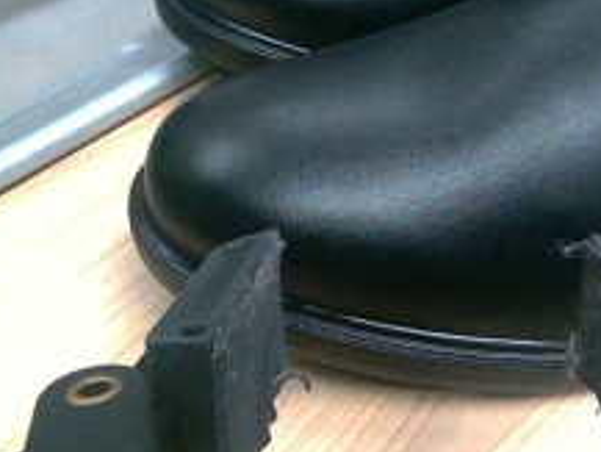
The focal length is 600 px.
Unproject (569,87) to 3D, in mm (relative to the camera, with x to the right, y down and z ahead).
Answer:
(58, -30, 126)

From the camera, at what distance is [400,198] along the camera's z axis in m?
0.12

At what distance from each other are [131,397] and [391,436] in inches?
3.72

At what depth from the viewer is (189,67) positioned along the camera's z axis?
24.1 centimetres

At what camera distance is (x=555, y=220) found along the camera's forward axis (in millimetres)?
117

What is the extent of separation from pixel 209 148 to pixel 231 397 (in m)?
0.07

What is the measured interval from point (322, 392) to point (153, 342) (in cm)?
9.0

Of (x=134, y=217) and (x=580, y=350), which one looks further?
(x=134, y=217)

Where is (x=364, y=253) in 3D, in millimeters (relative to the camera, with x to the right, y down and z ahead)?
(13, 6, 118)

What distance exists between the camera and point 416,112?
131mm

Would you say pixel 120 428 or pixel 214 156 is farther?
pixel 214 156

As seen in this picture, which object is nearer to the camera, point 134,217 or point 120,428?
point 120,428

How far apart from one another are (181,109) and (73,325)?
0.07 metres

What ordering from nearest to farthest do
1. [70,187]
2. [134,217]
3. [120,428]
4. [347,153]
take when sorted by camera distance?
[120,428]
[347,153]
[134,217]
[70,187]

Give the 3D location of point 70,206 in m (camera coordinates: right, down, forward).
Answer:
(-0.072, -0.006, 0.202)

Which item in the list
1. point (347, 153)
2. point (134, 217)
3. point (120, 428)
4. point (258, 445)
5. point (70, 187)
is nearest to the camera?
point (120, 428)

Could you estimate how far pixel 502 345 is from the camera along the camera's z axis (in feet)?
0.42

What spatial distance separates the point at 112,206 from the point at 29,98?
0.06 metres

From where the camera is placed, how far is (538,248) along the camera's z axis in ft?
0.39

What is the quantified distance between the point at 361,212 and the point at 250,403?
0.05 metres

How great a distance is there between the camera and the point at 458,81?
13.5cm

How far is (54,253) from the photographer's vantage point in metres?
0.19

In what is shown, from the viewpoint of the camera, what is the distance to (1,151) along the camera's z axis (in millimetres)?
214
